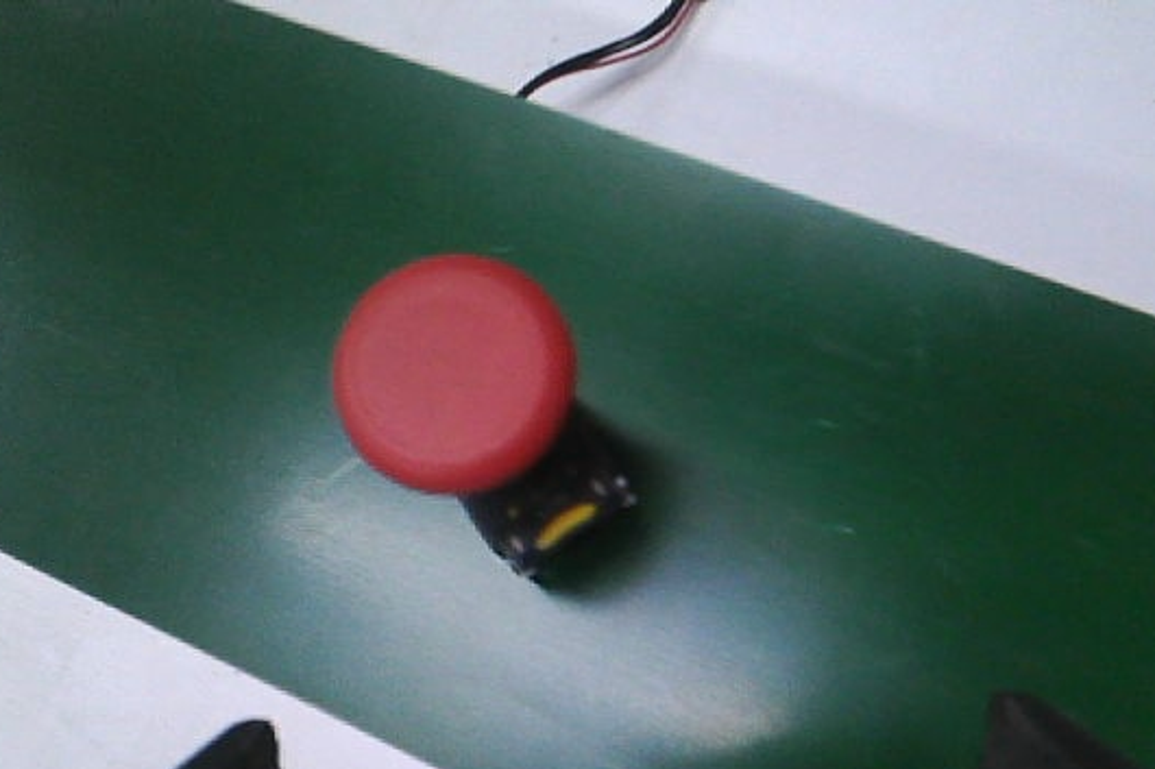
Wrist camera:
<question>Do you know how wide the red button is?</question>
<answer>3.6 centimeters.</answer>
